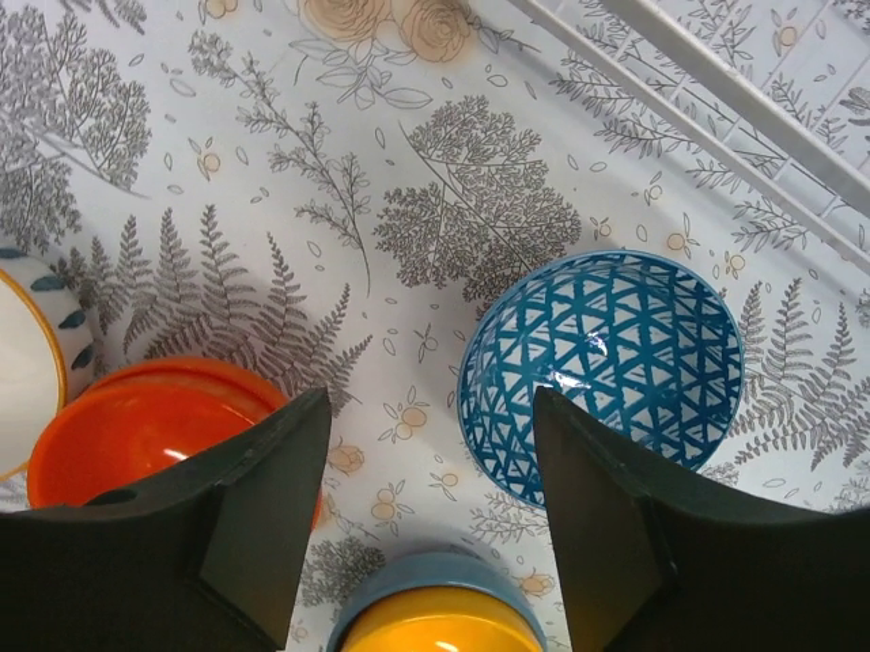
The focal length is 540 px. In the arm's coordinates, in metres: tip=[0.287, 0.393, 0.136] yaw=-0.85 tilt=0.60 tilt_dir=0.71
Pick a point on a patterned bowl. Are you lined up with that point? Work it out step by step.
Patterned bowl: pixel (617, 329)
Where the gripper would land, going straight down: (431, 305)
Offset right in the picture ≈ 0.090 m
Offset up in the picture ≈ -0.008 m
Picture right, in the arm's axes = (cos(yaw), sin(yaw)) = (cos(-0.85), sin(-0.85)) = (0.660, -0.751)
Picture up, in the arm's axes = (-sin(yaw), cos(yaw)) = (0.751, 0.660)
Move = offset right × picture right + offset up × picture up = 0.090 × (0.660, -0.751) + (-0.008) × (0.751, 0.660) = (0.053, -0.073) m
Goal = tip + move = (0.287, 0.393) + (0.053, -0.073) = (0.340, 0.320) m
Distance to move = √(0.053² + (-0.073)²) = 0.090 m
Lined up (within 0.02 m)? 0.090 ≥ 0.02, so no
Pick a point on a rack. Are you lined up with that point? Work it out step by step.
Rack: pixel (838, 173)
Where the gripper would land, going straight down: (431, 305)
Offset right in the picture ≈ 0.114 m
Offset up in the picture ≈ 0.062 m
Picture right, in the arm's axes = (cos(yaw), sin(yaw)) = (cos(-0.85), sin(-0.85)) = (0.660, -0.751)
Picture up, in the arm's axes = (-sin(yaw), cos(yaw)) = (0.751, 0.660)
Move = offset right × picture right + offset up × picture up = 0.114 × (0.660, -0.751) + 0.062 × (0.751, 0.660) = (0.122, -0.045) m
Goal = tip + move = (0.287, 0.393) + (0.122, -0.045) = (0.409, 0.348) m
Distance to move = √(0.122² + (-0.045)²) = 0.130 m
Lined up (within 0.02 m)? 0.130 ≥ 0.02, so no
